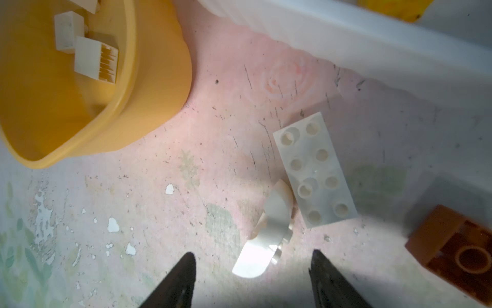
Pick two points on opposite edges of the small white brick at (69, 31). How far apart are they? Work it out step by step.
Physical span ≈ 3.1 cm
Opposite edges: (55, 33), (84, 31)
Span in the image = √((84 − 55)² + (33 − 31)²) = 29 px
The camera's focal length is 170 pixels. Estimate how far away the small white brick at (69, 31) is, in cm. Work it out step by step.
Depth = focal length × physical span / span in the image = 170 × 3.1 / 29 = 18.2 cm
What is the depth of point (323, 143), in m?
0.105
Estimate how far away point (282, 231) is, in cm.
10.6
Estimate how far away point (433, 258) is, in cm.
9.4
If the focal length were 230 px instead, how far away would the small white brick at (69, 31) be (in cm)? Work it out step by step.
Depth = focal length × physical span / span in the image = 230 × 3.1 / 29 = 24.6 cm
